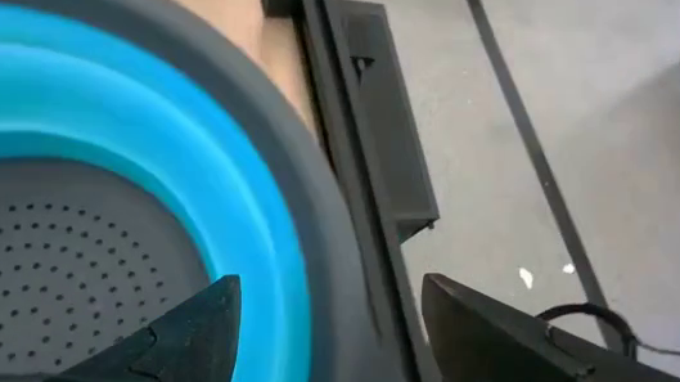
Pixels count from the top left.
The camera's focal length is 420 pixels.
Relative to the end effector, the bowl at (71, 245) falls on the left.
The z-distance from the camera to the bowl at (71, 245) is 18 cm.
